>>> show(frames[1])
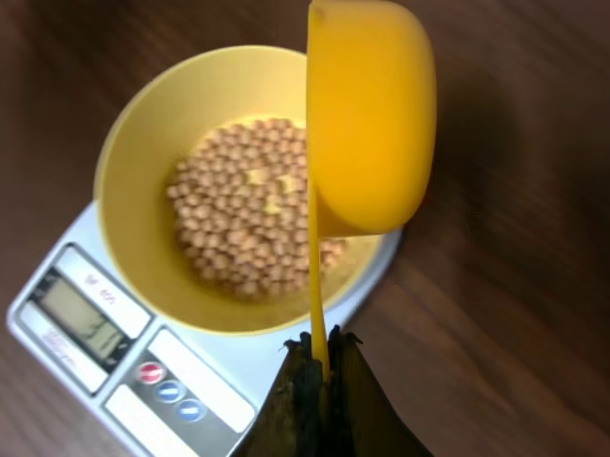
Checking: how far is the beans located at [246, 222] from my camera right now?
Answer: 7.7 inches
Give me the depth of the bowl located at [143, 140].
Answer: 7.2 inches
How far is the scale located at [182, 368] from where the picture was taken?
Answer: 8.4 inches
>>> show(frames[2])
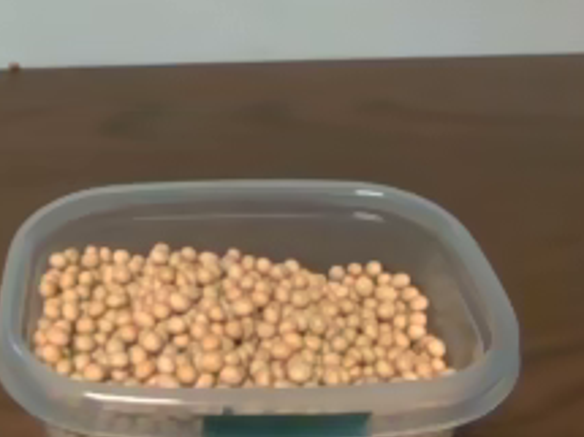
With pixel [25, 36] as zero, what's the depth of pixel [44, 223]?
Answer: -10.9 inches
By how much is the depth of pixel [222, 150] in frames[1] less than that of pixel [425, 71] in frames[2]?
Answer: 16.7 inches
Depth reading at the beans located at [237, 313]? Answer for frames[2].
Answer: 11.8 inches
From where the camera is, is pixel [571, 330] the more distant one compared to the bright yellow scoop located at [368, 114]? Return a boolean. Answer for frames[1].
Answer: true
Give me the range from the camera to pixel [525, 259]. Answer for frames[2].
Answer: 17.5 inches
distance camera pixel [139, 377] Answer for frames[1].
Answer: 8.5 inches
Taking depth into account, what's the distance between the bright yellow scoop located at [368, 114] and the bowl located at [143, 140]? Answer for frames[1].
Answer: 4.9 inches
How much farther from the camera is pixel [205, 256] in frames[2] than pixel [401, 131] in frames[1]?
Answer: 9.1 inches
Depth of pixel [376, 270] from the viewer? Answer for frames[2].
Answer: 13.4 inches
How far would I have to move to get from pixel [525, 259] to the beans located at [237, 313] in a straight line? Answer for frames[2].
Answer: 7.6 inches
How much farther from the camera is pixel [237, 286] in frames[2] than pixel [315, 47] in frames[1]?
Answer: 8.6 inches
